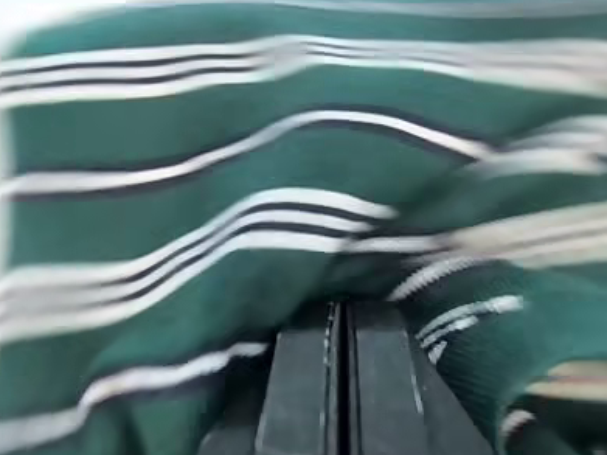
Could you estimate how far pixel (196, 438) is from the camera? 2.8 inches
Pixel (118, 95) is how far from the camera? 4.5 inches
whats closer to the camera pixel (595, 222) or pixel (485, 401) Pixel (485, 401)
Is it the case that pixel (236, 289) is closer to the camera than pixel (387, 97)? Yep
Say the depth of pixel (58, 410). 3.4 inches
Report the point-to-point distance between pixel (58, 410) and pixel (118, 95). 2.7 inches
